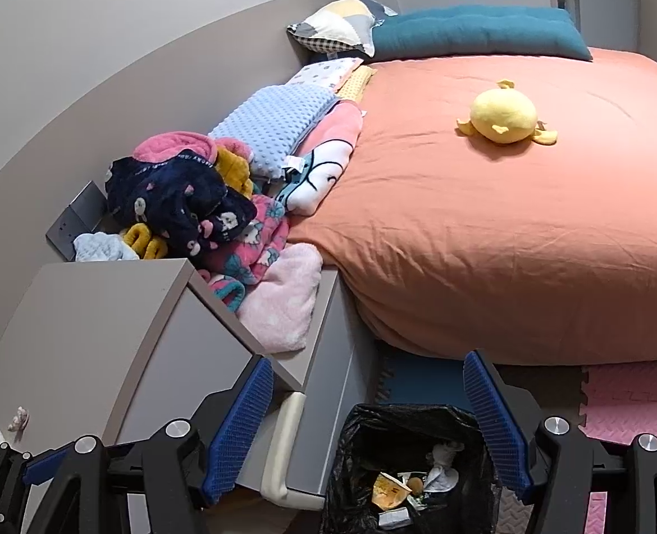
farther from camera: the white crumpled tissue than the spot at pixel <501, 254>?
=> yes
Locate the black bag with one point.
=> <354, 528>
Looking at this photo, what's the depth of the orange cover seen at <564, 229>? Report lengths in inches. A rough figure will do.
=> 22 in
